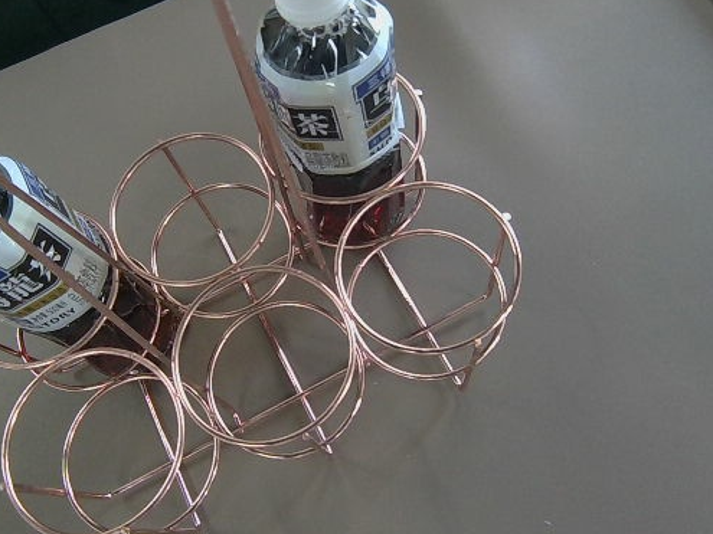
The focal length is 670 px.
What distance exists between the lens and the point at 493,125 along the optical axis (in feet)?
1.55

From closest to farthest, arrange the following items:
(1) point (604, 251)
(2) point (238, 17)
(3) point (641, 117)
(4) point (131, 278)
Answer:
(4) point (131, 278) → (1) point (604, 251) → (3) point (641, 117) → (2) point (238, 17)

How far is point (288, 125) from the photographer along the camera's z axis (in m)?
0.31

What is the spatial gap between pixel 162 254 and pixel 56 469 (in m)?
0.15

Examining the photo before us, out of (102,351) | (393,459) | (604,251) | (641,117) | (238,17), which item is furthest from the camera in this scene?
(238,17)

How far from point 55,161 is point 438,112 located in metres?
0.28

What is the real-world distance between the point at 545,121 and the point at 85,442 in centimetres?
37.2

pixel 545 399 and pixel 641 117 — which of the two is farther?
pixel 641 117

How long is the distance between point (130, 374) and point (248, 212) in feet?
0.44

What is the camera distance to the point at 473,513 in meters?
0.38

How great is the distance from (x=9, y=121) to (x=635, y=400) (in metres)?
0.48

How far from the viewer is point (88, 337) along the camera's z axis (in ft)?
1.05

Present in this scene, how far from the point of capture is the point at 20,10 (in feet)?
1.76

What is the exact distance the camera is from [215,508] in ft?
1.29

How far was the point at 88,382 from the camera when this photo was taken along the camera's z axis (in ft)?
1.41

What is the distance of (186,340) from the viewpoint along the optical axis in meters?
0.43

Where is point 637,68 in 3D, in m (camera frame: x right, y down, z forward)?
(0.195, -0.138, 0.480)

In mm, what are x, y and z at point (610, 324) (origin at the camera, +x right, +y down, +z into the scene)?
(155, 35, 416)

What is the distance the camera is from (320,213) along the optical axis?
39.5 cm

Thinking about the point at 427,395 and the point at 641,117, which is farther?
the point at 641,117

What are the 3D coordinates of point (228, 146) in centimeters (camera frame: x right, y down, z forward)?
(-9.3, -8.8, 48.5)

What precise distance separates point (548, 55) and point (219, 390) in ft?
1.07

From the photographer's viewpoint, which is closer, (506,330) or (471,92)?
(506,330)
